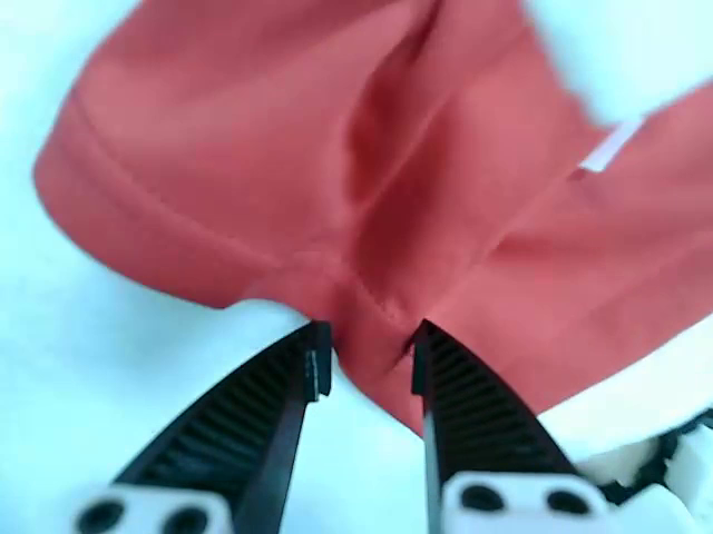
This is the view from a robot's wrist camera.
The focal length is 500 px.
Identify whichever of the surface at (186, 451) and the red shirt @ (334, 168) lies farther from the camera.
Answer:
red shirt @ (334, 168)
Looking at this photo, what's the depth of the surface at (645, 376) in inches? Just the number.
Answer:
6.6
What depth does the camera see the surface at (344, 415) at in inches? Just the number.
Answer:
6.3
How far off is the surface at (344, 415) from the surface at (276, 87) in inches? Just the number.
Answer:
4.0
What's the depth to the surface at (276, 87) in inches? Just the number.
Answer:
4.3
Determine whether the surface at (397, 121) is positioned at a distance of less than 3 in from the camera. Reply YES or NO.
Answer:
NO.
